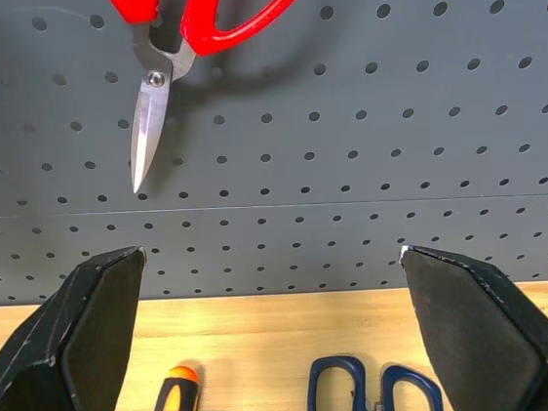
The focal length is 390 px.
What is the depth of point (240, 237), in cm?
28.0
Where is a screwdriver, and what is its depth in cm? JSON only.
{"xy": [176, 390], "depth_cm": 25.8}
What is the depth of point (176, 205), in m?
0.254
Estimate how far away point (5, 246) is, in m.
0.278
